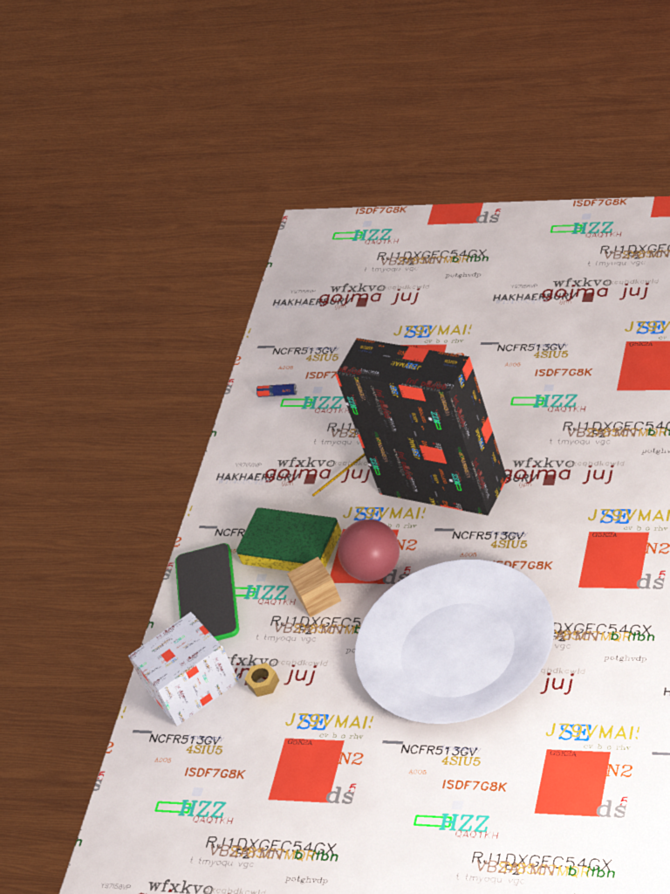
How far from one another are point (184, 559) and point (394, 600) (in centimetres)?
28.8

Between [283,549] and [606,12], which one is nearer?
[283,549]

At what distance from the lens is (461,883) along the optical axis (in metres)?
2.490

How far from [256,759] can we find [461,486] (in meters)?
0.402

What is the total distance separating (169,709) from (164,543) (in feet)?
3.790

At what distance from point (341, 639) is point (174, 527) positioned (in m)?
1.149

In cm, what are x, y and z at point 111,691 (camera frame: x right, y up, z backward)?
(-34.2, -37.3, -366.8)

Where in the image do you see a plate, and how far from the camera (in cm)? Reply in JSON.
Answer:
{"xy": [454, 641], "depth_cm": 269.8}

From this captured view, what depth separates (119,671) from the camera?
12.102 ft

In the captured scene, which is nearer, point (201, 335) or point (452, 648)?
point (452, 648)

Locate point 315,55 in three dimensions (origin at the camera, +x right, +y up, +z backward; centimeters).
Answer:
(-3.8, 74.9, -459.1)

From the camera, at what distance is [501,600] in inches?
106.86

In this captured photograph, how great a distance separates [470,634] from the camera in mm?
2699

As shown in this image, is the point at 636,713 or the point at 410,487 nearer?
the point at 636,713

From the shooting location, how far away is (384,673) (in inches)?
105.64

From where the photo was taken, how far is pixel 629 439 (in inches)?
111.70

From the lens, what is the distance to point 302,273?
3178mm

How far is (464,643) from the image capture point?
2.692 m
